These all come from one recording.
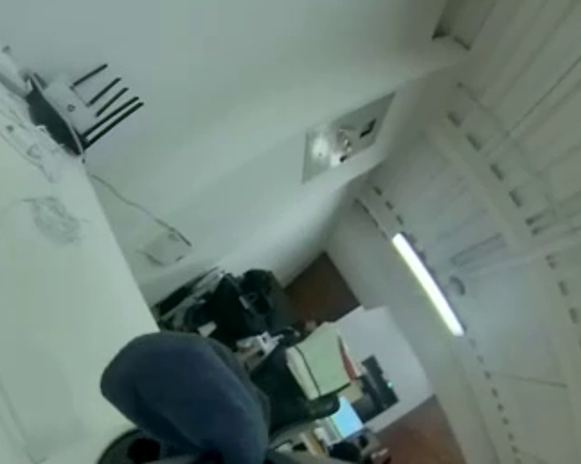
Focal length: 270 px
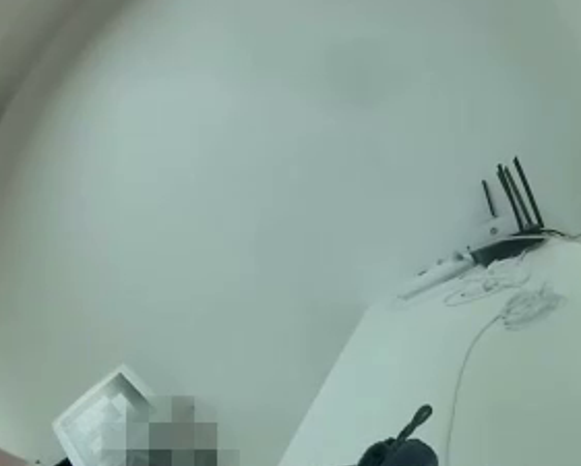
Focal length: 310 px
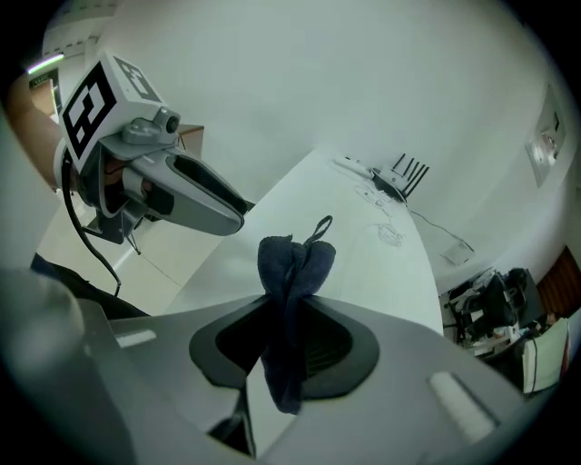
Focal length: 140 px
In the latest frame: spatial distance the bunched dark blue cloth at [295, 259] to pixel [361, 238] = 1 foot
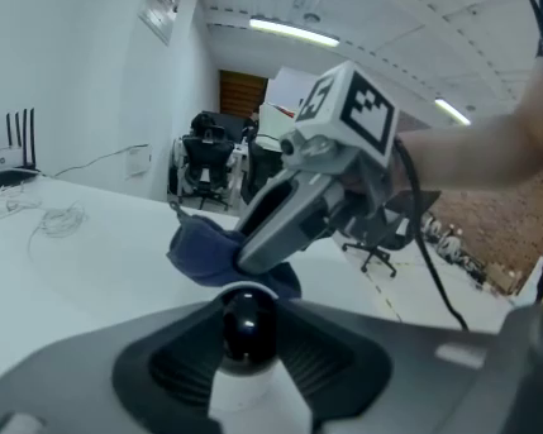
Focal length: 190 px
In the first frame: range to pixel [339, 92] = 4 feet
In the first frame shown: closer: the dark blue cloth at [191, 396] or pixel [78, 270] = the dark blue cloth at [191, 396]
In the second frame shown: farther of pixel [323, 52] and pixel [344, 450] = pixel [323, 52]
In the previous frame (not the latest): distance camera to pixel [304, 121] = 2 feet
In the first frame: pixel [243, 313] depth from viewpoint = 6 feet
